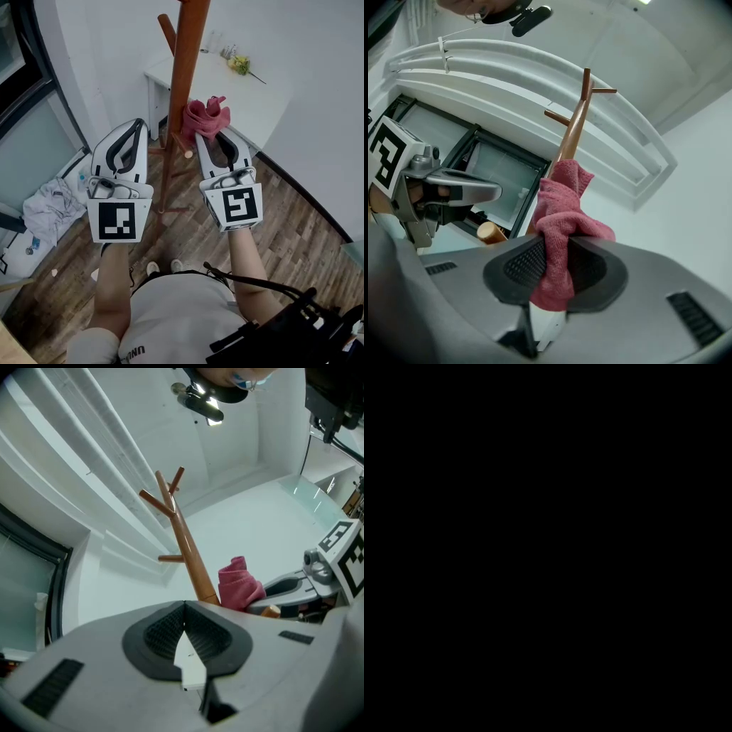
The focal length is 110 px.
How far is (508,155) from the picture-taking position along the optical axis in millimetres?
1118

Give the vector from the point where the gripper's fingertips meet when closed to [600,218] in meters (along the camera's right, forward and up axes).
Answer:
(0.428, 0.719, -0.262)

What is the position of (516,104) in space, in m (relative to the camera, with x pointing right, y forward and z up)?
(-0.310, 0.812, 0.690)

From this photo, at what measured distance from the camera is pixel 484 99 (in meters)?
0.801

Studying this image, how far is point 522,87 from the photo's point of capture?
2.225ft

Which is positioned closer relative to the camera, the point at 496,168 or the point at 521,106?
the point at 521,106

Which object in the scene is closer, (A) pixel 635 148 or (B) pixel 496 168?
(A) pixel 635 148

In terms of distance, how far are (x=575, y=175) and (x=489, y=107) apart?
113.2 cm

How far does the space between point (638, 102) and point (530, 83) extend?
1379 mm

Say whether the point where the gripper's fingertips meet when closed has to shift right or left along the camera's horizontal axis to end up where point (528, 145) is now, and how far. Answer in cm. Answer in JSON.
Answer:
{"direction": "left", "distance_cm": 20.8}

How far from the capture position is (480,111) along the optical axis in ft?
2.639

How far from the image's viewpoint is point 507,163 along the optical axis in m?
1.153

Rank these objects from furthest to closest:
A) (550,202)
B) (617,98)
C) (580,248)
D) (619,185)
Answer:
1. (619,185)
2. (617,98)
3. (550,202)
4. (580,248)

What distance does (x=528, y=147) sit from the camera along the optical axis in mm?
1045

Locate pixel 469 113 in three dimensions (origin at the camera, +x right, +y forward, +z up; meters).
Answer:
(-0.858, 0.871, 0.704)

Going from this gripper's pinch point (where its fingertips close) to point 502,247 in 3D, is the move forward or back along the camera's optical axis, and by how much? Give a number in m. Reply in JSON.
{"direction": "back", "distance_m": 0.041}

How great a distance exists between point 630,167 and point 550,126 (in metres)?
0.950

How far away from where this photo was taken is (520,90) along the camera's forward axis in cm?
74.3

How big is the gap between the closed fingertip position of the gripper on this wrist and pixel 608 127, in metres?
0.925

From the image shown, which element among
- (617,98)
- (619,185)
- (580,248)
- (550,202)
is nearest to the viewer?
(580,248)

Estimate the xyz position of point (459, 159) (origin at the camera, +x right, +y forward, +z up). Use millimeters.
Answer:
(-876, 859, 218)

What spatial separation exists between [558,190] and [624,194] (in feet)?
3.932

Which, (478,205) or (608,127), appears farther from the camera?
(478,205)

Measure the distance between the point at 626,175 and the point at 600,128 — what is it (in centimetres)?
68.0

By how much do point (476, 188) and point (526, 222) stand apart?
2.435ft

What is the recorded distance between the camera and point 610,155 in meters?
0.957

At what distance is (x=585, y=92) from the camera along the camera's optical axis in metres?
0.225
